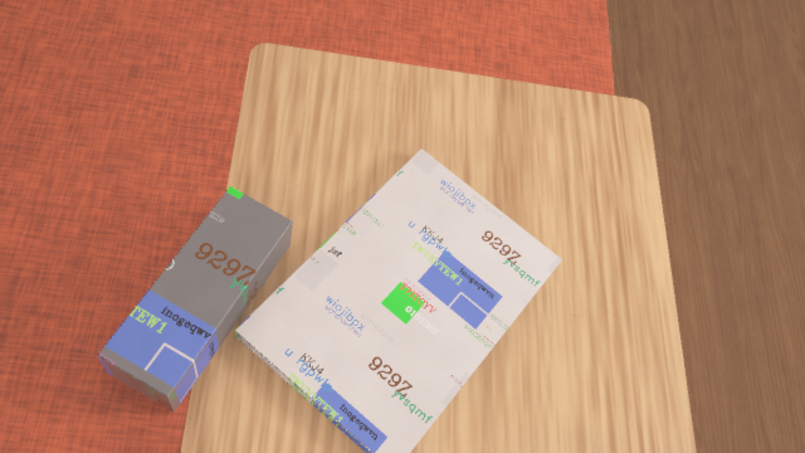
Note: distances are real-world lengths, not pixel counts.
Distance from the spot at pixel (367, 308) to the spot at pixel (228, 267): 9.8 centimetres
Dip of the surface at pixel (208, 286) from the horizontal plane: 0 degrees
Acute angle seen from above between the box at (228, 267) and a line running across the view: 62 degrees
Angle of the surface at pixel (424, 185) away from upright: 90 degrees
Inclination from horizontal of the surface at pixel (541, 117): 0 degrees
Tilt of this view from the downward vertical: 29 degrees
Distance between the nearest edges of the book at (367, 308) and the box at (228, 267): 0.4 centimetres
